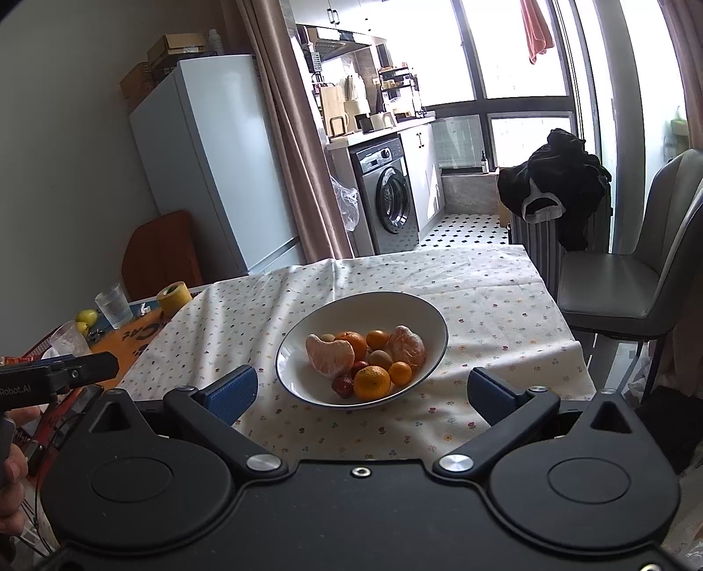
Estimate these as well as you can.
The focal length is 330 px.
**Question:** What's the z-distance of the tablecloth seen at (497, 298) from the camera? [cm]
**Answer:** Close to 45 centimeters.

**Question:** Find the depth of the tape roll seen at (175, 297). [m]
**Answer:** That's 0.66 meters.

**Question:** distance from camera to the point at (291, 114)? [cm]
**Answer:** Close to 124 centimeters.

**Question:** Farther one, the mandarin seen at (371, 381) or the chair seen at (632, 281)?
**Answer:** Probably the chair.

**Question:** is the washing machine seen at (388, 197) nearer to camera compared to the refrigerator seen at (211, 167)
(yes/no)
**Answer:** No

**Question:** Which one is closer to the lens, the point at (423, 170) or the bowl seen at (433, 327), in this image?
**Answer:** The bowl seen at (433, 327) is closest.

